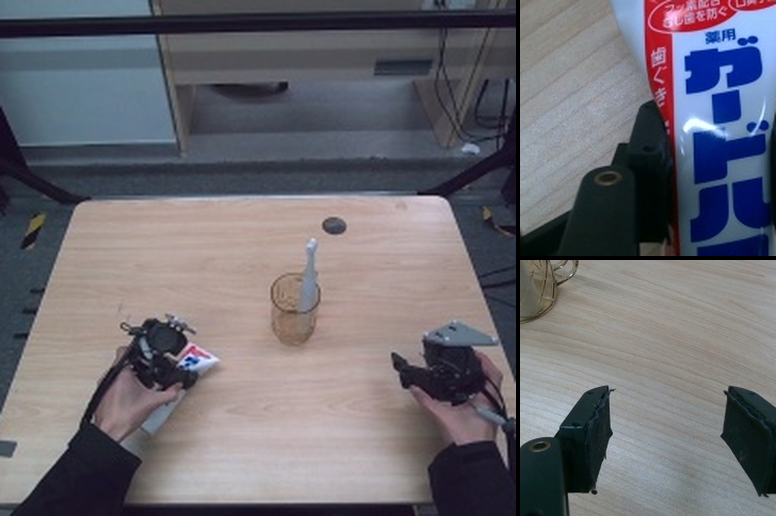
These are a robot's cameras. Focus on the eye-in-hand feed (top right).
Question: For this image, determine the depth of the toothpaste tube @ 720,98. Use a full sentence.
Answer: The depth of the toothpaste tube @ 720,98 is 0.081 meters.

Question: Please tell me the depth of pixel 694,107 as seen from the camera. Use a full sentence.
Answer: Pixel 694,107 is at a depth of 0.082 meters.

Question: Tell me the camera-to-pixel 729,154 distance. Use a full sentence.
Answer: The distance from the camera to pixel 729,154 is 0.082 meters.

